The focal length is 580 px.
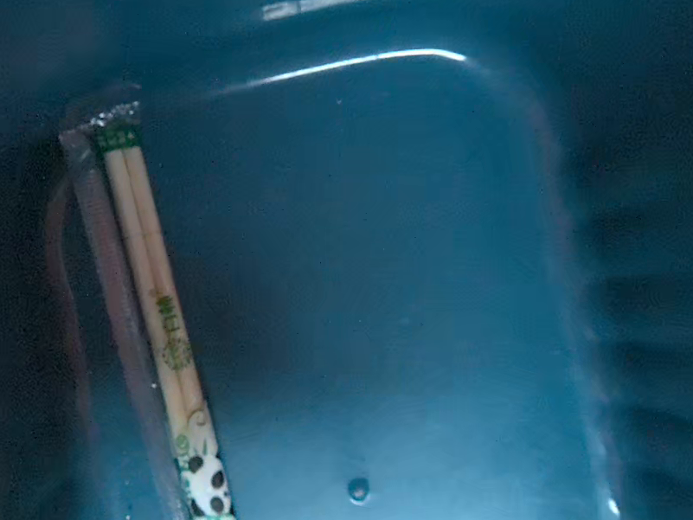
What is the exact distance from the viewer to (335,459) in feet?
0.504

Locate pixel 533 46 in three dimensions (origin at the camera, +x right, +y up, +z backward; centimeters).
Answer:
(4.4, 4.9, -15.8)

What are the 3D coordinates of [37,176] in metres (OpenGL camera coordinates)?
(-0.076, 0.019, -0.133)

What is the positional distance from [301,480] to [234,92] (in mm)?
97

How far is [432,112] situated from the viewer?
16.2 cm

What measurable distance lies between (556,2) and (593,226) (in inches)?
2.08

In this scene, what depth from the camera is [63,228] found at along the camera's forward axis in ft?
0.456

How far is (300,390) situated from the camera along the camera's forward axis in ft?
0.502

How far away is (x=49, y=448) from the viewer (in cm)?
12.3

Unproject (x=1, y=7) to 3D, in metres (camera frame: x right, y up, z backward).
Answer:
(-0.062, 0.042, -0.096)

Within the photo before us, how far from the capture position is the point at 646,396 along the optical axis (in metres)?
0.163

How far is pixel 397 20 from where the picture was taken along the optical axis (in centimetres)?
15.3

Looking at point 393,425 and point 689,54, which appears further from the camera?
point 393,425

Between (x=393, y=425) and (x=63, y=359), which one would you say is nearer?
(x=63, y=359)

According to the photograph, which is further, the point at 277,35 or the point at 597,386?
the point at 597,386

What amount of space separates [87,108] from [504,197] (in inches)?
4.34

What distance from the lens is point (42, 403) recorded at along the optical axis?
124 millimetres

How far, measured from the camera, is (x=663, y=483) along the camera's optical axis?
16.3 cm

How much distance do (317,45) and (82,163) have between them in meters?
0.067

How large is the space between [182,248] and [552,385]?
0.342 ft

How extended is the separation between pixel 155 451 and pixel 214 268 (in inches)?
1.86
